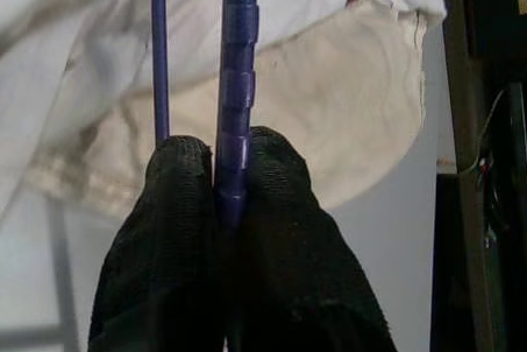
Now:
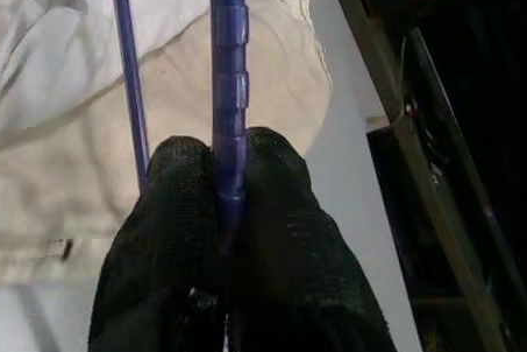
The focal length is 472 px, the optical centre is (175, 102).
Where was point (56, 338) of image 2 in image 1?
hidden
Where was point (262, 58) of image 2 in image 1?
[366, 77]
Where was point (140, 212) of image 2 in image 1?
on the gripper
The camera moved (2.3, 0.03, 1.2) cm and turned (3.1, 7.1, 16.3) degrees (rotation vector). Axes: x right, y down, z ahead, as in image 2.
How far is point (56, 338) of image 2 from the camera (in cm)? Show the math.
Same point in image 1: hidden, so can't triangulate
Depth ≈ 16.8 cm
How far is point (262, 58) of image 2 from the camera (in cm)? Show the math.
Same point in image 1: (366, 77)
Lens distortion: small
With the camera's turn undone = (366, 77) rotated by (-3.1, -7.1, -16.3) degrees = (291, 60)
Parallax in x = 291 - 262 = 29 px
Pixels from centre = 291 - 175 = 116 px
Depth = (focal length × move right - pixels from centre × move ahead) / parallax = (472 × 2.3 - 116 × 1.2) / 29 = (1085.6 - 139.2) / 29 = 946.4 / 29 = 32.6 cm
